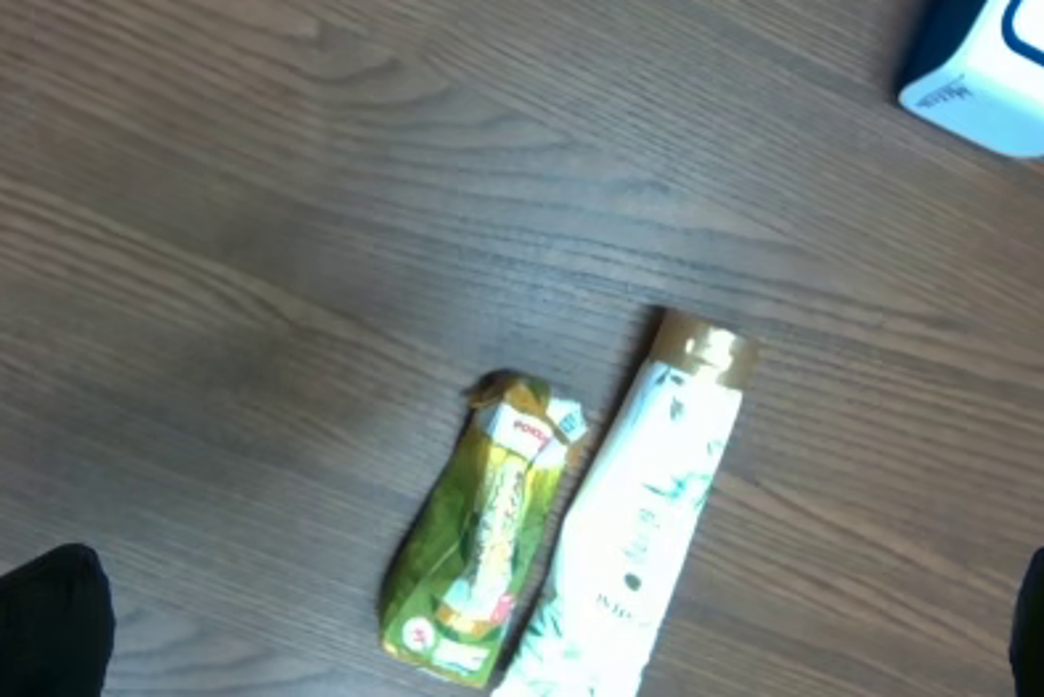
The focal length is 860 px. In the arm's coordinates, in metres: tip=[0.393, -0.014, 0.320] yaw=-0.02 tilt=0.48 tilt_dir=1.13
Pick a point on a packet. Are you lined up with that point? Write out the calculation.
Packet: pixel (465, 563)
Where the gripper would land: (403, 349)
Error right in the picture ~ 0.025 m
Error up in the picture ~ -0.091 m
Picture right, in the arm's axes = (cos(yaw), sin(yaw)) = (cos(-0.02), sin(-0.02)) = (1.000, -0.020)
Picture up, in the arm's axes = (-sin(yaw), cos(yaw)) = (0.020, 1.000)
Move = error right * picture right + error up * picture up = 0.025 * (1.000, -0.020) + (-0.091) * (0.020, 1.000) = (0.023, -0.091) m
New position = tip + move = (0.393, -0.014) + (0.023, -0.091) = (0.416, -0.105) m
Length of the move = sqrt(0.023**2 + (-0.091)**2) = 0.094 m
Lined up (within 0.02 m)? 0.094 >= 0.02, so no
